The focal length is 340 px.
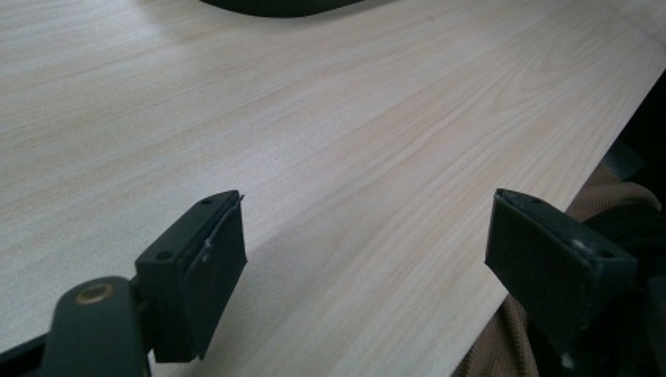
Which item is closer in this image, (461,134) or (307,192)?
(307,192)

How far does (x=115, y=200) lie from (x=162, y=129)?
0.035 m

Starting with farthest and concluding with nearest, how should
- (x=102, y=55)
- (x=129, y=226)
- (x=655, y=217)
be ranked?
(x=655, y=217) > (x=102, y=55) > (x=129, y=226)

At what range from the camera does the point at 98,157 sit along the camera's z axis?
0.130 metres

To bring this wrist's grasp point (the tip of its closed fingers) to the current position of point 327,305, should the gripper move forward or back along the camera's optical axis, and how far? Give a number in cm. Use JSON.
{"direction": "forward", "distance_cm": 2.0}

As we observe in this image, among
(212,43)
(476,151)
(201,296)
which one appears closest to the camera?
(201,296)

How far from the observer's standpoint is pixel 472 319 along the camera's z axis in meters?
0.150

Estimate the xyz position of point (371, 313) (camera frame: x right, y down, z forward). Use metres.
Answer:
(0.015, 0.050, 0.137)

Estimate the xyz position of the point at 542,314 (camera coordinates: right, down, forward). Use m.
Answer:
(0.048, 0.029, 0.077)

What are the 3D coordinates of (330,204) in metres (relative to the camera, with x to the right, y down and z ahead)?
(-0.001, 0.007, 0.152)

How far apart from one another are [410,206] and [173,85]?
124 millimetres

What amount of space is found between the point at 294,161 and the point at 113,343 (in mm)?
114

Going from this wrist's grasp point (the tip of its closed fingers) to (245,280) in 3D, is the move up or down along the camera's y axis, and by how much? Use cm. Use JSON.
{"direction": "down", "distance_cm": 2.7}

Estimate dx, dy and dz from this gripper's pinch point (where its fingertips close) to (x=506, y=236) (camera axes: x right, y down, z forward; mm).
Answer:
(36, 5, -25)

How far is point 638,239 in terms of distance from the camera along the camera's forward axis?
0.263 metres

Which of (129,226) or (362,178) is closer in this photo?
(129,226)

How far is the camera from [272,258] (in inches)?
5.29

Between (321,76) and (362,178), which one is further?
(321,76)

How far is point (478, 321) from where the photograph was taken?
0.495 feet

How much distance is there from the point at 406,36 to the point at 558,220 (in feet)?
0.593

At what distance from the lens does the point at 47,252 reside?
0.112 m

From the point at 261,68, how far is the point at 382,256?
0.364ft

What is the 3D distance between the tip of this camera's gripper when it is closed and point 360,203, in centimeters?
4.4

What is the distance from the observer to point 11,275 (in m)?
0.107

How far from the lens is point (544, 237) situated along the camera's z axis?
0.075 metres

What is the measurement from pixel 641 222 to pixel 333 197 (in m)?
0.291

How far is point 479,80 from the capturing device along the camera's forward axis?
227mm
